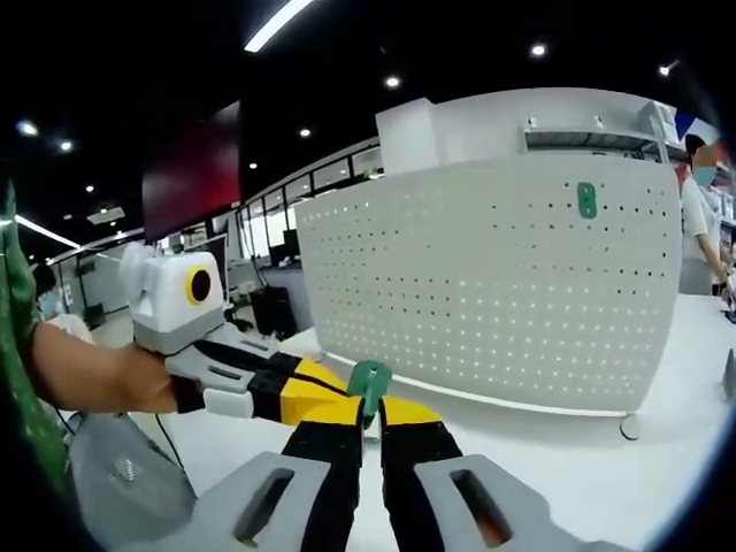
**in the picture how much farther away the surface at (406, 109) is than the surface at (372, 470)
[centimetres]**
206.9

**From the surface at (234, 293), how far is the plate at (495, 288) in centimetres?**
493.2

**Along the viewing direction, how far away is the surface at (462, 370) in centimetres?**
35.9

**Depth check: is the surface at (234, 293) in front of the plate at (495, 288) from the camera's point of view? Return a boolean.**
False

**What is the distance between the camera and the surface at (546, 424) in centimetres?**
24.8

